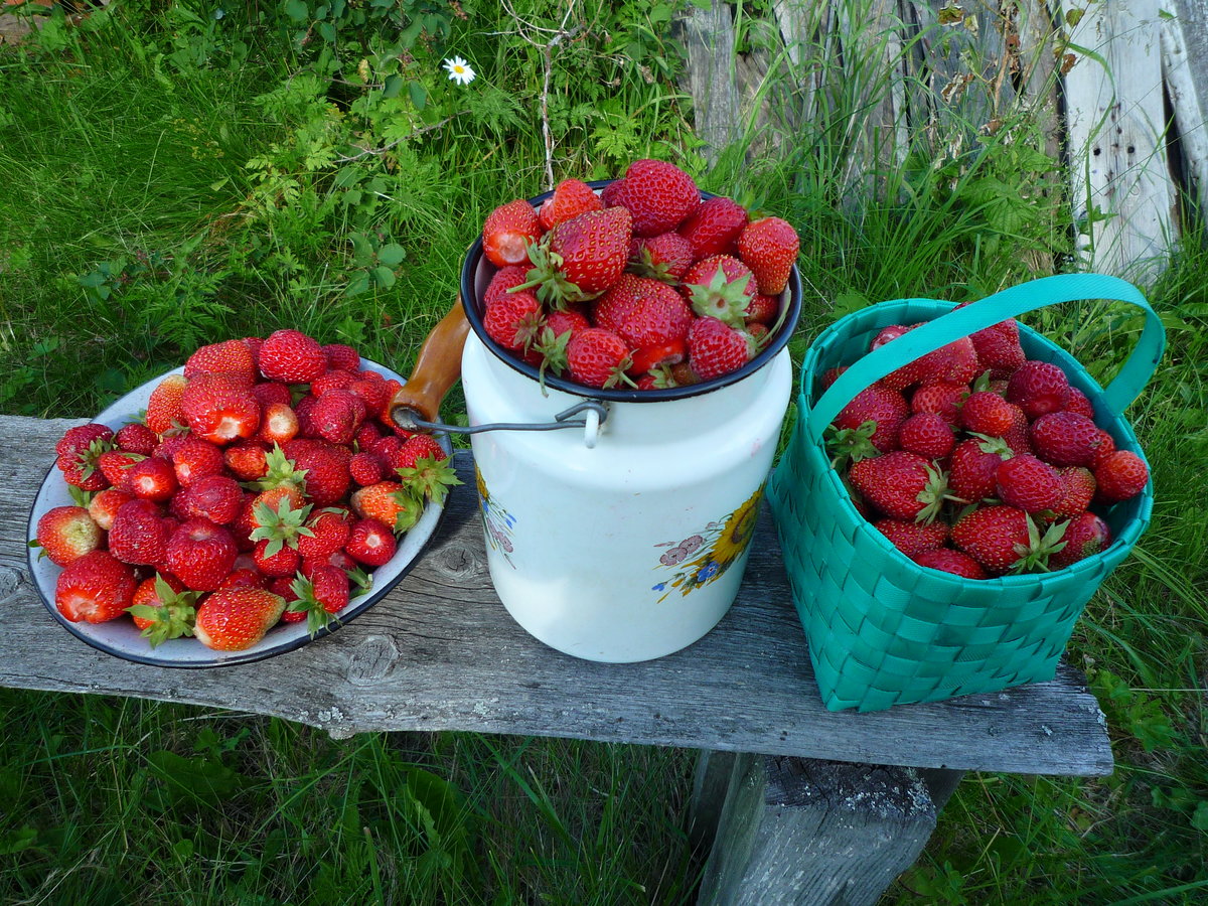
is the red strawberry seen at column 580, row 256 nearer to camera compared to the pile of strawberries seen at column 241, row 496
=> Yes.
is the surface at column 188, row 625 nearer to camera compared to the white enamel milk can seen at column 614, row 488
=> No.
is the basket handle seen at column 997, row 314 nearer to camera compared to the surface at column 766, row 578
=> Yes.
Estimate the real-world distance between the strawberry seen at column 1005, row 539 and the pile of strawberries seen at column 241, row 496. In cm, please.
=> Straight line: 35.7 centimetres.
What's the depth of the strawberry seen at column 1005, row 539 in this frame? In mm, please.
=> It's about 497 millimetres away.
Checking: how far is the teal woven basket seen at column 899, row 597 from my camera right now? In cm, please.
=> About 48.9 centimetres.
